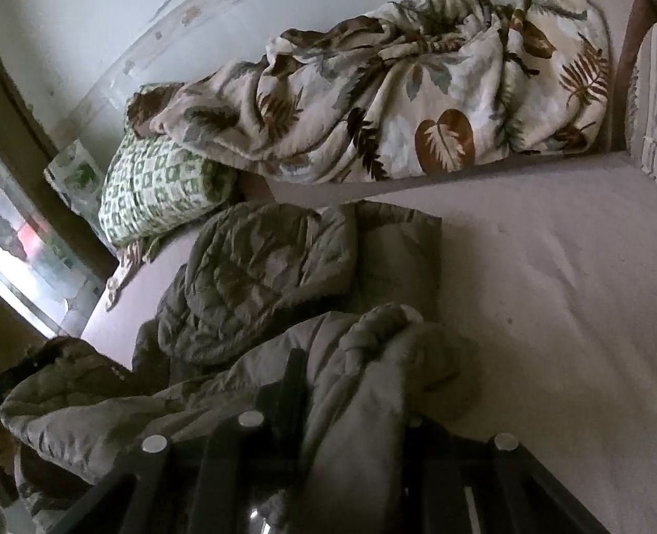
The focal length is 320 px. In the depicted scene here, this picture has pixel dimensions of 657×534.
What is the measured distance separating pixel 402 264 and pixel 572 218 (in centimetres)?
28.9

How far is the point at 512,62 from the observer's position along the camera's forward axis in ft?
1.331

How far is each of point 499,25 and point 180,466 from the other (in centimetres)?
73.2

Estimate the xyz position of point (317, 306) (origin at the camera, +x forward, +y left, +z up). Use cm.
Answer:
(33.5, 1.2, -4.2)

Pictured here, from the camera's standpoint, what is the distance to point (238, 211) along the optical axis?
41.8 centimetres

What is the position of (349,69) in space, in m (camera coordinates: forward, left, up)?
(0.525, -0.040, 0.376)

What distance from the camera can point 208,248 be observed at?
39.6 centimetres

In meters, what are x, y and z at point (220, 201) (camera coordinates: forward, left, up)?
(0.640, 0.228, 0.139)

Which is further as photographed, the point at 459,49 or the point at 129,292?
the point at 129,292

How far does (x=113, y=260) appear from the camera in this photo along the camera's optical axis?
1135 mm

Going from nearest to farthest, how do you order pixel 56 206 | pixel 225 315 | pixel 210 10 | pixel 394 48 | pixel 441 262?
pixel 225 315
pixel 441 262
pixel 394 48
pixel 210 10
pixel 56 206

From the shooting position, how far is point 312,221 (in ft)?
1.371

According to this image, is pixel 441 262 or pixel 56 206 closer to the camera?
pixel 441 262

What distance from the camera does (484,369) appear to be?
299 mm

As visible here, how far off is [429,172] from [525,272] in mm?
267

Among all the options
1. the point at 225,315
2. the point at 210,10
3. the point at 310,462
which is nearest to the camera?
the point at 310,462

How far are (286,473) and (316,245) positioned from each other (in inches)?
12.43

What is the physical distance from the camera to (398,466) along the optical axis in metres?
0.071

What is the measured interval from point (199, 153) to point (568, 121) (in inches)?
27.74

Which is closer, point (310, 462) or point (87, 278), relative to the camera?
point (310, 462)

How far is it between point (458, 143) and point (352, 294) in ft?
1.103

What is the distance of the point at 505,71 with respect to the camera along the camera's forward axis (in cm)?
41.4

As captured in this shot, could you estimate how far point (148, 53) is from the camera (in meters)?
0.702
